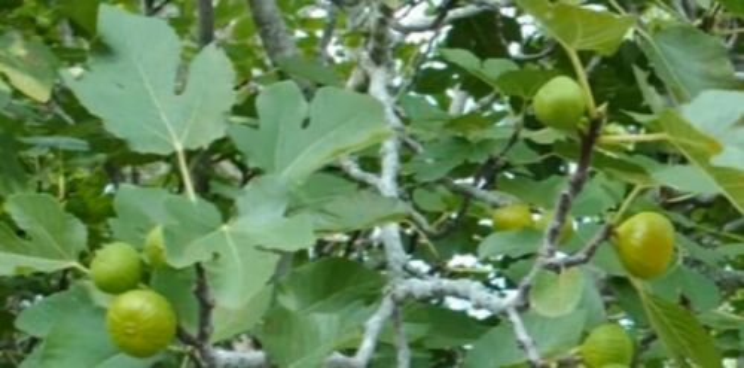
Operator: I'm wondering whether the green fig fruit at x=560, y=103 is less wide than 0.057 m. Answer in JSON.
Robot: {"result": true}
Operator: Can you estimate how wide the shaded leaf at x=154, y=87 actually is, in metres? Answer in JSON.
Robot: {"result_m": 0.10}
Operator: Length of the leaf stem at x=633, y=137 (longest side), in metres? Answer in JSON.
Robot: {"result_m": 0.04}
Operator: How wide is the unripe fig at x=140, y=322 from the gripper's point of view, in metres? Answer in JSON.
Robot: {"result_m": 0.04}
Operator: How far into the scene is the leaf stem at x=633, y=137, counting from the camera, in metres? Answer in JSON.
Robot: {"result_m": 1.34}
